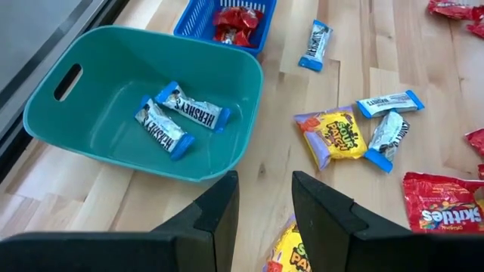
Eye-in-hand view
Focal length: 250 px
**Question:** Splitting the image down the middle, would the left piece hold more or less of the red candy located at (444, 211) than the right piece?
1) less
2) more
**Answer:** 1

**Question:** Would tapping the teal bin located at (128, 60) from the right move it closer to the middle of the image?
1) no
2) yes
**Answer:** 1

